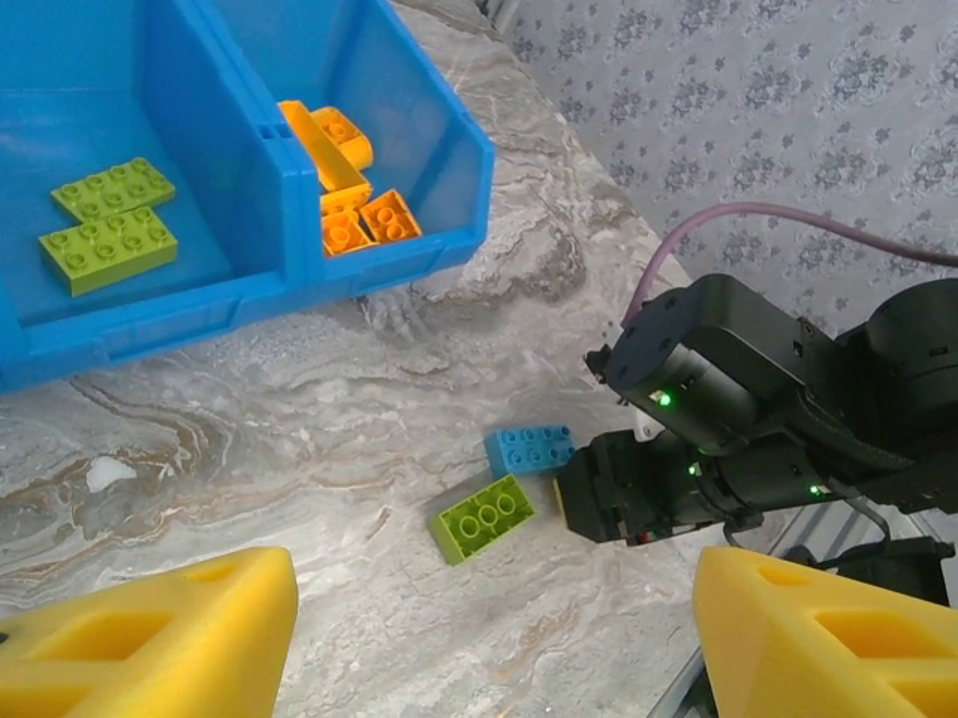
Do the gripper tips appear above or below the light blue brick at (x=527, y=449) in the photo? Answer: In the photo, the gripper tips are below the light blue brick at (x=527, y=449).
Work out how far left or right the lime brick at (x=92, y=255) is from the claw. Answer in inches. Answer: My estimate is 9.1 inches to the left.
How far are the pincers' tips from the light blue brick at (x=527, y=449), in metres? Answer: I estimate 0.324 metres.
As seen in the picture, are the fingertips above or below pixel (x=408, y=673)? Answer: The fingertips appear above pixel (x=408, y=673) in the picture.
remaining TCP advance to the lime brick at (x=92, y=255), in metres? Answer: Roughly 0.256 metres.
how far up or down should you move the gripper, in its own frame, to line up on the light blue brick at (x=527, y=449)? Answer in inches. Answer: Go 6.5 inches down.
